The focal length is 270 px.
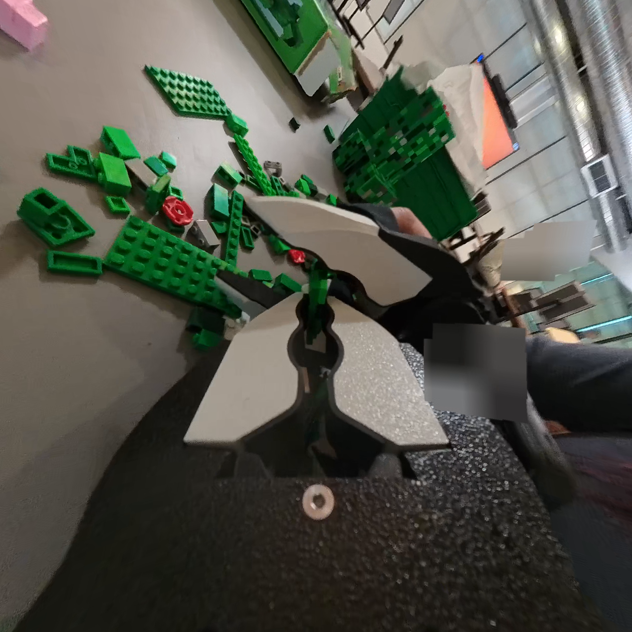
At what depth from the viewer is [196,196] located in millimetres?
170

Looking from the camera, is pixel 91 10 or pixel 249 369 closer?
pixel 249 369

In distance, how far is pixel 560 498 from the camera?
3.77 inches

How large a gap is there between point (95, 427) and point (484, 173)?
0.588 m

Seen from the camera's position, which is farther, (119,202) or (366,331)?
(119,202)

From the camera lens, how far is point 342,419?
0.069m

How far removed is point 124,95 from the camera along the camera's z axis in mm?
158

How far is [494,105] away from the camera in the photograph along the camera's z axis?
4.574 metres

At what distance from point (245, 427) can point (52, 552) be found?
0.070 metres

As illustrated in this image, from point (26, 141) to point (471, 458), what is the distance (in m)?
0.194

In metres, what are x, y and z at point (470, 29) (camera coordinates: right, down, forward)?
(2.869, -5.294, 4.965)

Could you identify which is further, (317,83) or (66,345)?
(317,83)

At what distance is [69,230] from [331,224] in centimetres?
10.6

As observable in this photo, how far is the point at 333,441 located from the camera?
77 mm

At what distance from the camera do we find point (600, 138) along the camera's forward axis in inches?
188.29

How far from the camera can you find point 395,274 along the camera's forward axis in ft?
0.427

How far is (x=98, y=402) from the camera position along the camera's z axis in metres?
0.096

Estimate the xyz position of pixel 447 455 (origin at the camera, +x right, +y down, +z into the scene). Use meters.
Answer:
(0.030, 0.032, 0.061)

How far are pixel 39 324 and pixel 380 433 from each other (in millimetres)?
117

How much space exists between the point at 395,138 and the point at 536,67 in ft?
24.668

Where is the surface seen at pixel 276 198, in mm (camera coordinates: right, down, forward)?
(-16, -48, 111)

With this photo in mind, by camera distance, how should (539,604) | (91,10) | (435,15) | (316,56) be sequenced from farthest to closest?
(435,15) > (316,56) > (91,10) > (539,604)

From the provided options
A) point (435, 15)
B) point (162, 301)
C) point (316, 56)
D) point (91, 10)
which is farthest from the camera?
point (435, 15)
